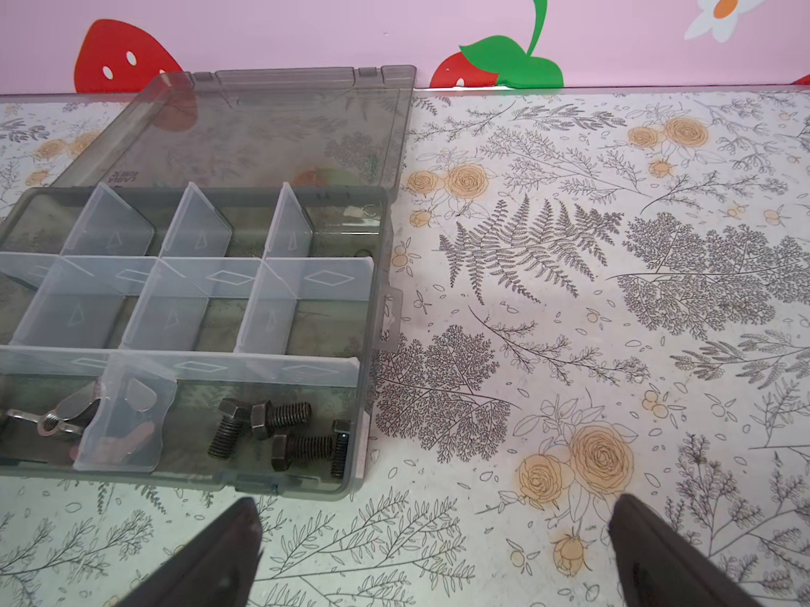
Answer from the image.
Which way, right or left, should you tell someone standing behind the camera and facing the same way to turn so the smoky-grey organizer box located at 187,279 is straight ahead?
left

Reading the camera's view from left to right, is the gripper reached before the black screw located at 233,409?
no

